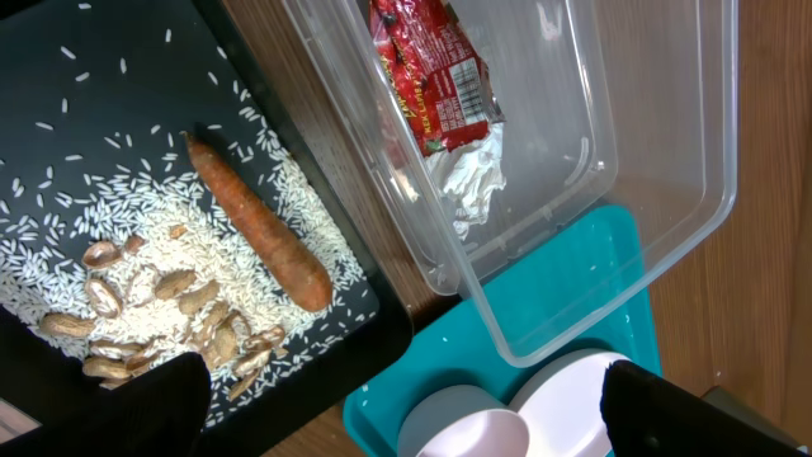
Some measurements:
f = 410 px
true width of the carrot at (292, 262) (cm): 2.0
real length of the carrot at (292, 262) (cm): 12.6
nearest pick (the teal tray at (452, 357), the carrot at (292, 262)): carrot
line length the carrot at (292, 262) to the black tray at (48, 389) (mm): 150
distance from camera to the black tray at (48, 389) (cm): 22.7
